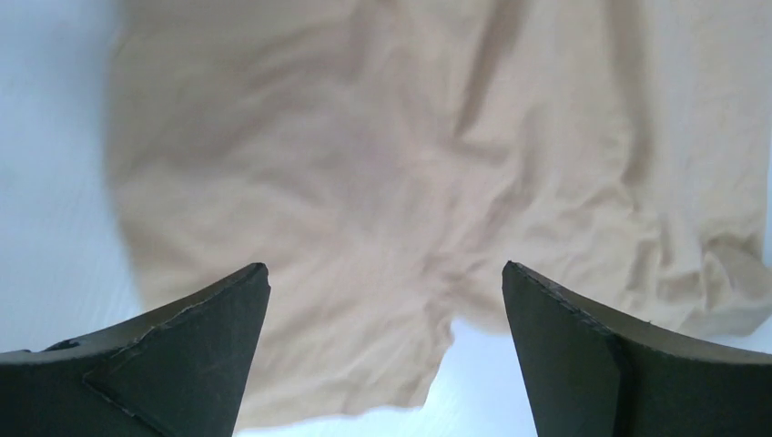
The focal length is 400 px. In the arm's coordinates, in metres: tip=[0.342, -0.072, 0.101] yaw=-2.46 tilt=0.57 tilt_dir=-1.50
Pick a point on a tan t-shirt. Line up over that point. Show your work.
Tan t-shirt: at (376, 145)
Where the gripper would land: (334, 202)
Gap right in the image ≈ 0.025 m
Gap up in the image ≈ 0.030 m
Image right, in the arm's axes = (cos(yaw), sin(yaw)) = (cos(-2.46), sin(-2.46)) = (-0.777, -0.630)
Image up, in the arm's axes = (-sin(yaw), cos(yaw)) = (0.630, -0.777)
Move = gap right × image right + gap up × image up = 0.025 × (-0.777, -0.630) + 0.030 × (0.630, -0.777) = (-0.001, -0.039) m
New position = tip + move = (0.342, -0.072) + (-0.001, -0.039) = (0.341, -0.111) m
Length of the move = √((-0.001)² + (-0.039)²) = 0.039 m
Lined up to begin with (within 0.02 m)? 0.039 ≥ 0.02, so no
